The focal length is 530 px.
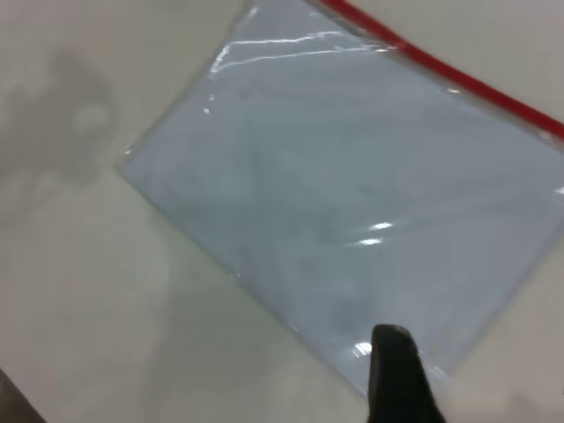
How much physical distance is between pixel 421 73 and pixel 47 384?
0.349 meters

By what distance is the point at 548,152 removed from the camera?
0.347 m

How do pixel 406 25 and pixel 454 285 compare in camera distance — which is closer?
pixel 454 285

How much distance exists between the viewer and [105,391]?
1.208 feet

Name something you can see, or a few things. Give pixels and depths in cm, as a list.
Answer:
- zipper (441, 66): 39.0 cm

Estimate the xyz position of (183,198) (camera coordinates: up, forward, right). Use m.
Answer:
(0.013, 0.408, -0.071)

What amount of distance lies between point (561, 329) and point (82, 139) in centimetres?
38.1

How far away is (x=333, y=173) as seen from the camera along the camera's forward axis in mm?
383

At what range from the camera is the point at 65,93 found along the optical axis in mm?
480

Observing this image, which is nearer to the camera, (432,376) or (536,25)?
(432,376)

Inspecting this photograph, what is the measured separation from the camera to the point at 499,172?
13.81 inches

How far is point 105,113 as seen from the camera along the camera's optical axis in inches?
18.11

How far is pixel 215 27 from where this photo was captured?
463mm

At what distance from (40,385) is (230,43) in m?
0.303

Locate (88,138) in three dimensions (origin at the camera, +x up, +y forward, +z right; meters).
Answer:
(0.065, 0.454, -0.159)

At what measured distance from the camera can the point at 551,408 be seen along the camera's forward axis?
29.3 centimetres

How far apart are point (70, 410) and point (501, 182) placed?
32.6 cm

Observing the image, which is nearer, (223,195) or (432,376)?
(432,376)
